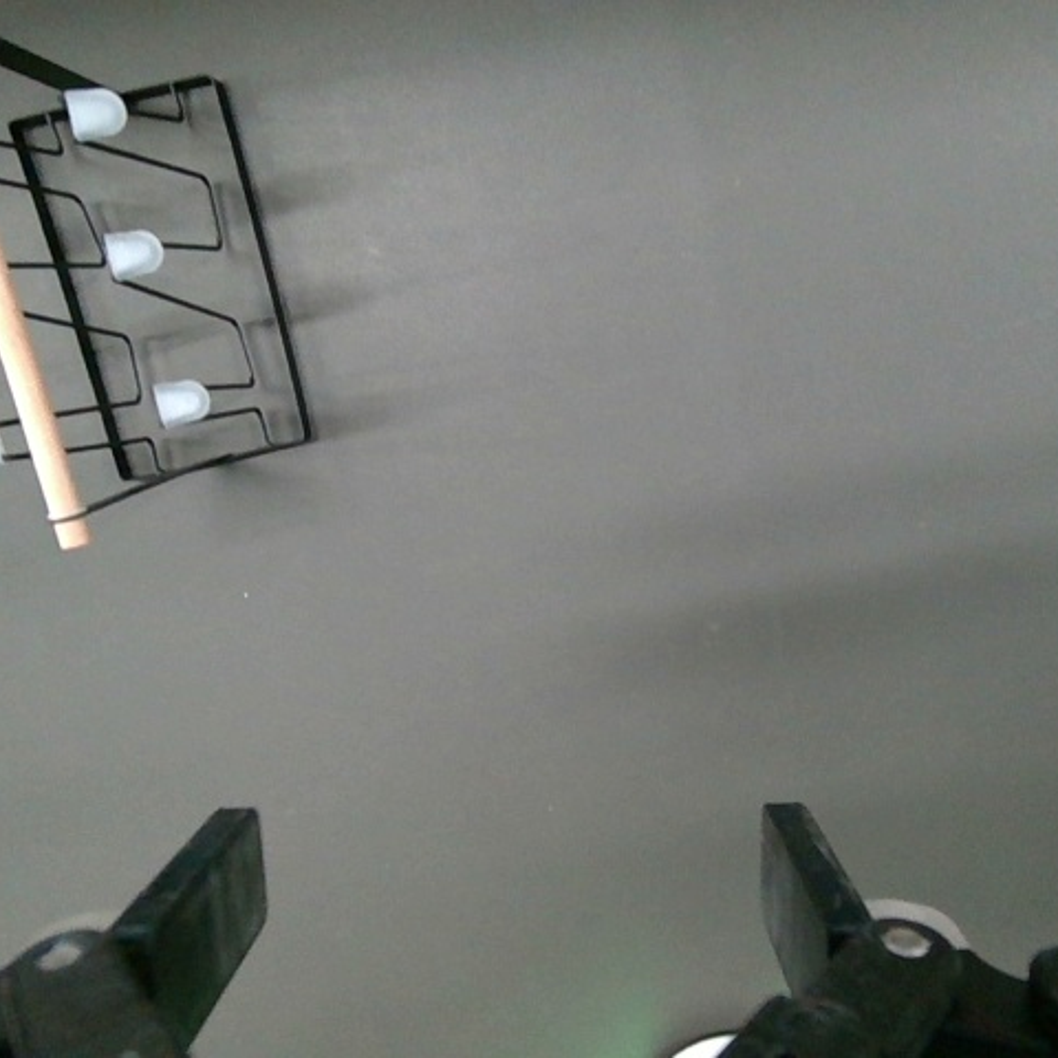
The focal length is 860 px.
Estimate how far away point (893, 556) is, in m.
0.588
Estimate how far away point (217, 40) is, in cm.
51.8
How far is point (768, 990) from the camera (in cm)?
67.1
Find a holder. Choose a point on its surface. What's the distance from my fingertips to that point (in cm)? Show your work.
Where the fingertips would meet: pixel (515, 861), depth: about 16.4 cm
Holder: pixel (133, 252), depth: about 40.2 cm
Forward = object depth - fingertip depth = 40.2 - 16.4 = 23.8 cm
Right of the fingertips: about -19.6 cm
Down from the fingertips: about -19.8 cm
Straight-line distance = sqrt(forward^2 + right^2 + down^2) = sqrt(23.8^2 + (-19.6)^2 + (-19.8)^2) = 36.6 cm
